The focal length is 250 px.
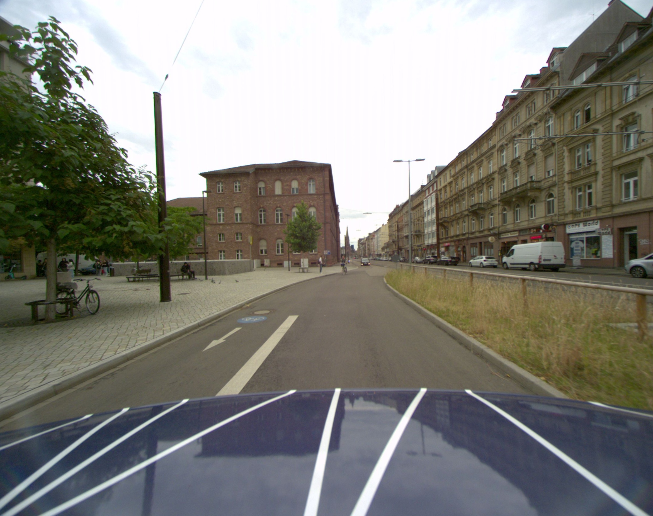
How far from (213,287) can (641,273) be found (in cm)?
2426

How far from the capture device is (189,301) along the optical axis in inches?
427

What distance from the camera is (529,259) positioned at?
69.3 ft

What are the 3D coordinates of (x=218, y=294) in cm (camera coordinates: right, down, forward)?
(-532, 181, 1274)

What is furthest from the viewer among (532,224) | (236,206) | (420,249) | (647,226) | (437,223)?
(420,249)

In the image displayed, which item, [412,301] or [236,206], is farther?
[236,206]

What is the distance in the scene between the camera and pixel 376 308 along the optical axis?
809cm

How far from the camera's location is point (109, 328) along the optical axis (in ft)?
21.2

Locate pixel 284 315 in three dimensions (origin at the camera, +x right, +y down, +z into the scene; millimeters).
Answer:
(-1257, 1738, 7718)

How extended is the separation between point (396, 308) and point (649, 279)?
15.9m

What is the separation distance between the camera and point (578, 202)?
2173cm

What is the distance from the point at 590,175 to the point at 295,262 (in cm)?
3577

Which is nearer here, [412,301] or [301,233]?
[412,301]

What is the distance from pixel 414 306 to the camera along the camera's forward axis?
7.56m

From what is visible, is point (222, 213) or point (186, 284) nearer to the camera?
point (186, 284)

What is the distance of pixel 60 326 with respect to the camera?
23.2 ft

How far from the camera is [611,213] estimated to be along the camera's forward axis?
61.2ft

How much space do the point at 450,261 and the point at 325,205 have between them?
2132 cm

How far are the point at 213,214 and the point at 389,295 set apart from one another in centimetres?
3727

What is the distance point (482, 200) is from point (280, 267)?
33.1 m

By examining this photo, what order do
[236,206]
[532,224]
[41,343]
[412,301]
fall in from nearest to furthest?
[41,343] → [412,301] → [532,224] → [236,206]

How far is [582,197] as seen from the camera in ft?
70.0

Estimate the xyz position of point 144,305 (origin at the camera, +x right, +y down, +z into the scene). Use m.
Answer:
(-7.03, 1.84, 10.17)
